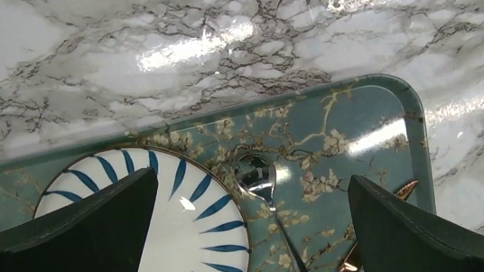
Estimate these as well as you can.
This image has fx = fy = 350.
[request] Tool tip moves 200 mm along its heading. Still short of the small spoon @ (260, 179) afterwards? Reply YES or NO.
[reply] NO
